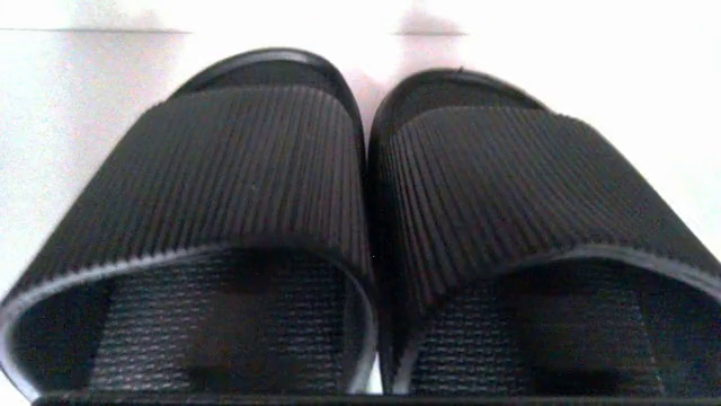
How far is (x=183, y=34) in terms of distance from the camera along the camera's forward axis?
21.4cm

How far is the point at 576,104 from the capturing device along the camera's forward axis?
198mm

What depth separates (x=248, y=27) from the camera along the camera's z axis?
214mm

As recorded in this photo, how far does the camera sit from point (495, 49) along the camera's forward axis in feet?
0.70

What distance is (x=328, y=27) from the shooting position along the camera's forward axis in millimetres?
215

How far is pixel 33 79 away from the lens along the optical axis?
197mm

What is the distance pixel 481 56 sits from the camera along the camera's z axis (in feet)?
0.69
